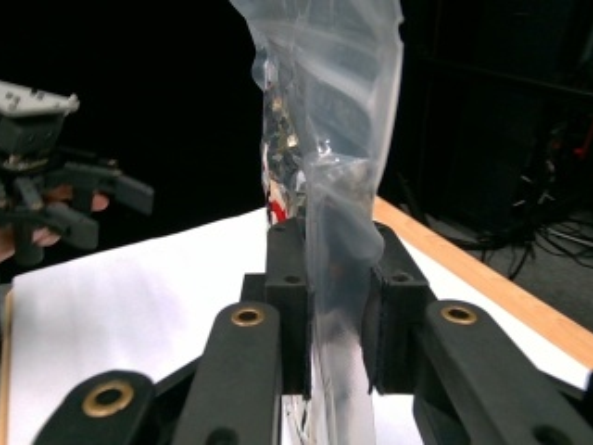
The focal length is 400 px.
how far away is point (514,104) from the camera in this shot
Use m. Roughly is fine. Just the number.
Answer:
1.43
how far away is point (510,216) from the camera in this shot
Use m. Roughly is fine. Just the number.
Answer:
1.66
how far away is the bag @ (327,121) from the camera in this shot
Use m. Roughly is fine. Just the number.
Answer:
0.08
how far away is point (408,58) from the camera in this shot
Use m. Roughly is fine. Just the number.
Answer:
1.43
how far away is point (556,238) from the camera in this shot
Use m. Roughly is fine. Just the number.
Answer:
1.81
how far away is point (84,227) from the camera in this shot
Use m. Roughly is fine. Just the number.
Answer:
0.34
